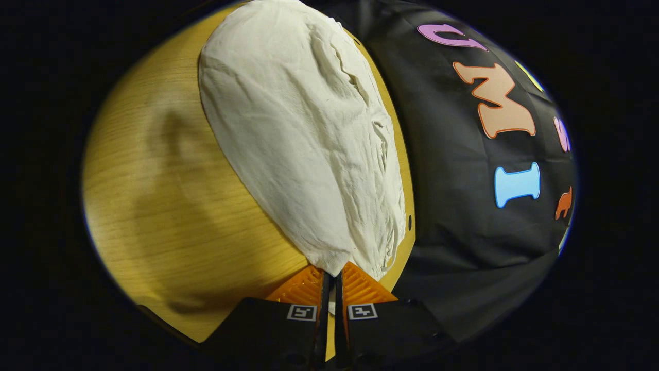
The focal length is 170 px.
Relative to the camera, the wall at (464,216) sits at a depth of 493 mm.
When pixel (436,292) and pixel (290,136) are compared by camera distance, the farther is pixel (436,292).
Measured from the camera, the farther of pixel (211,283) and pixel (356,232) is pixel (356,232).
